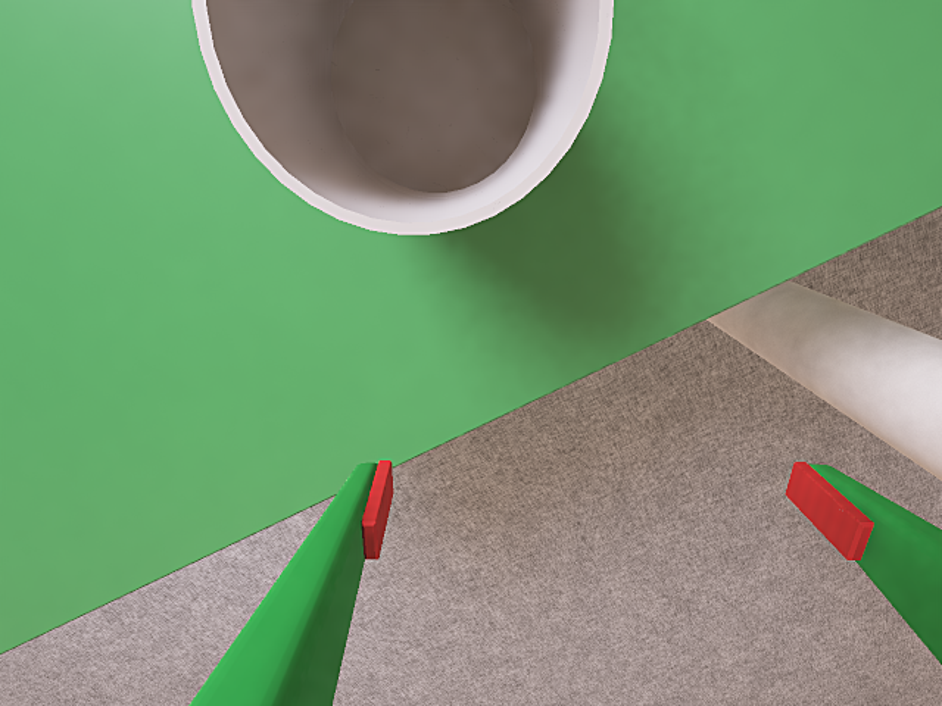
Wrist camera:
[request] I need the approach-axis distance from the fingertips to the mug. [m]
[reply] 0.152m
[request] Check: the mug lies to the left of the end effector? Return a boolean.
[reply] True
[request] Euclidean distance, fingertips → the point at column 632, row 325 (m)?
[reply] 0.169m
[request] What three-part shift, in the hand's frame, reaches the point at column 602, row 38 (m)?
[reply] Right: 0.006m, up: 0.082m, forward: 0.046m
[request] In the tool frame, what's the up/down move from the current aim to the mug (m)?
[reply] Up: 0.081m
